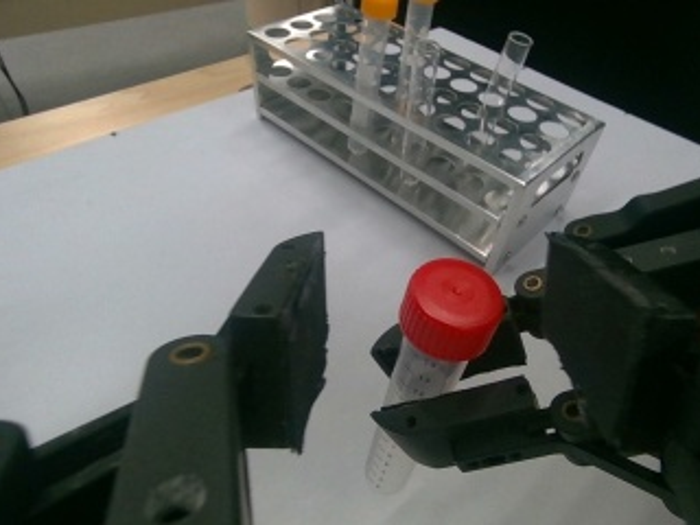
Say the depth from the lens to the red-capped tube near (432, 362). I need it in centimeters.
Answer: I'd say 10.7 cm.
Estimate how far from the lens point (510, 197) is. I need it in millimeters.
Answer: I'd say 255 mm.
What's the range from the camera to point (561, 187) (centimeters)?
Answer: Close to 30.0 cm.
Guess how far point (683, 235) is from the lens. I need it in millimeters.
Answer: The camera is 115 mm from point (683, 235).
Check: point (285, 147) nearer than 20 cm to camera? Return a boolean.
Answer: false
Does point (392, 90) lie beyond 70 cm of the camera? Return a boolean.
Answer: false
